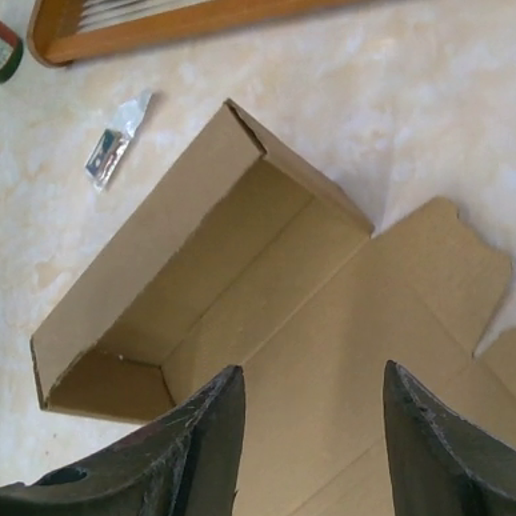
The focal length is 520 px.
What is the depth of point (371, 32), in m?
0.33
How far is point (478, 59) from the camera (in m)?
0.29
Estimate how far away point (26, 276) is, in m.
0.48
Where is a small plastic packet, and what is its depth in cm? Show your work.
Location: (119, 135)
Edges: (92, 180), (143, 91)
Apparent size = √((143 − 92)² + (180 − 91)²) = 103 px
Physical size ≈ 8.6 cm
Distance = focal length × physical size ÷ apparent size = 520 × 8.6 ÷ 103 = 43.4 cm
